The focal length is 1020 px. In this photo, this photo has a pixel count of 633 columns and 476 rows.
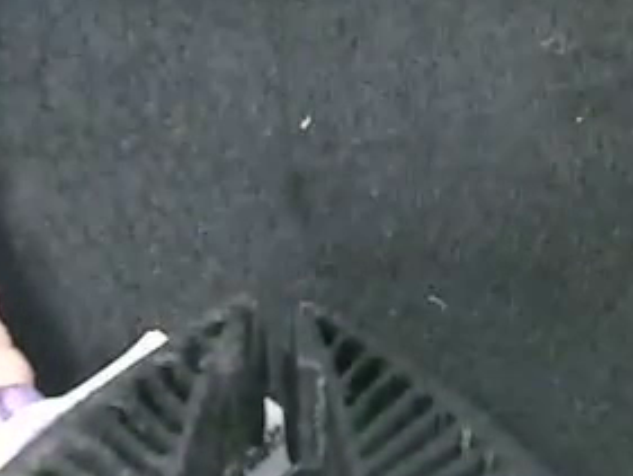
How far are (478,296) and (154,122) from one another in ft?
0.175

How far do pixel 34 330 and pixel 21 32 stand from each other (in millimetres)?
43

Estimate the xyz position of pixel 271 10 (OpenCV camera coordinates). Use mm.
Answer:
(-7, -33, 149)

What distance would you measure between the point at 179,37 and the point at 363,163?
0.033 metres

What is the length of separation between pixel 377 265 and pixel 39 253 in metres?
0.049

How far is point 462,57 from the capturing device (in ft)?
0.492

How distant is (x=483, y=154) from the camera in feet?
0.490

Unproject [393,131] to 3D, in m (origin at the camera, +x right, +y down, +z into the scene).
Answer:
(0.011, -0.016, 0.149)

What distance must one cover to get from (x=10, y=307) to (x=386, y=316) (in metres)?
0.054

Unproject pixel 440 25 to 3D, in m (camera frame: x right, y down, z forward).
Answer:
(0.018, -0.031, 0.150)

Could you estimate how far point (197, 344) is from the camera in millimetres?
123

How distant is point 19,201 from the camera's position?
148 mm

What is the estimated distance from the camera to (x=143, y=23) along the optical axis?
14.7 centimetres

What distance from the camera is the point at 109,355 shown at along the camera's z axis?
5.76 inches

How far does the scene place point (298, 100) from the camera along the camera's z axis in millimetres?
148

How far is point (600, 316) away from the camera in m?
0.149

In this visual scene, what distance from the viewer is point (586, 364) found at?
149mm
